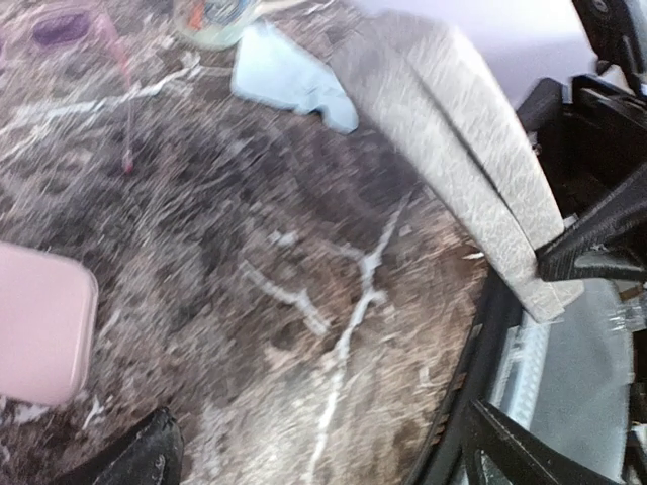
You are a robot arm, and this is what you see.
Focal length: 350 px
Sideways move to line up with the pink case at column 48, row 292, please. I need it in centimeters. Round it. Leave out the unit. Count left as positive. +12
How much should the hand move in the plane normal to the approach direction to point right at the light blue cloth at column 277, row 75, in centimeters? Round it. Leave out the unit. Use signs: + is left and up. [+4, +11]
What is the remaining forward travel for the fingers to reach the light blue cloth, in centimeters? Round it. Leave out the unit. 28
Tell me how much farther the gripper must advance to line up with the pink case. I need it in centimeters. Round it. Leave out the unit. 4
